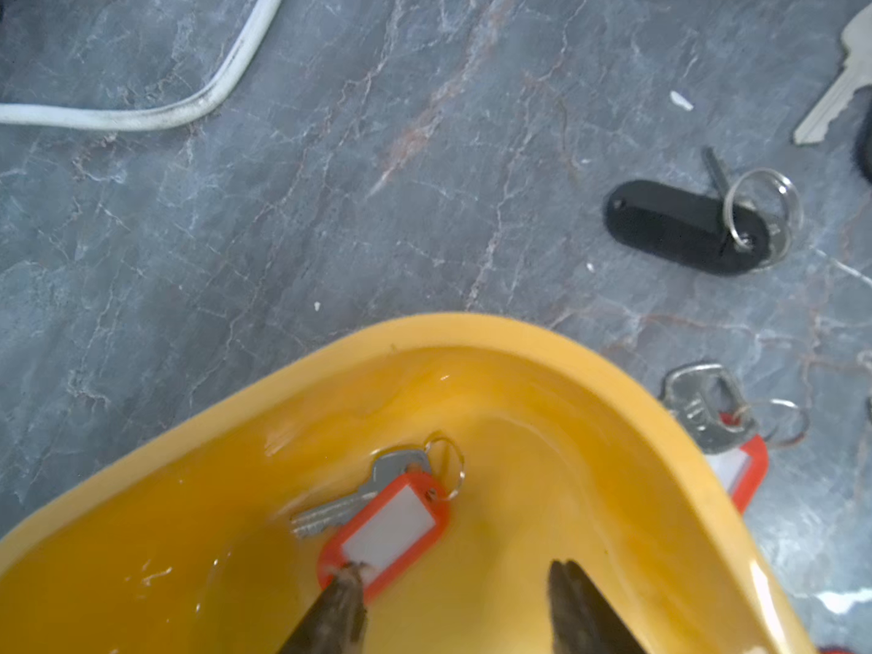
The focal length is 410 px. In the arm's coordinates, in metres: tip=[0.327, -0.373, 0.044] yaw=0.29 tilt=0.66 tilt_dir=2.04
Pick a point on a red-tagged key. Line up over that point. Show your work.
Red-tagged key: pixel (388, 529)
Going straight down, the gripper lands at: (472, 540)
Gap right in the picture ≈ -0.026 m
Gap up in the picture ≈ 0.004 m
Picture right, in the arm's axes = (cos(yaw), sin(yaw)) = (cos(0.29), sin(0.29)) = (0.958, 0.286)
Picture up, in the arm's axes = (-sin(yaw), cos(yaw)) = (-0.286, 0.958)
Move = gap right × picture right + gap up × picture up = -0.026 × (0.958, 0.286) + 0.004 × (-0.286, 0.958) = (-0.026, -0.004) m
New position = tip + move = (0.327, -0.373) + (-0.026, -0.004) = (0.301, -0.377) m
Length of the move = √((-0.026)² + (-0.004)²) = 0.026 m
Lined up before moving (within 0.02 m)? 0.026 ≥ 0.02, so no
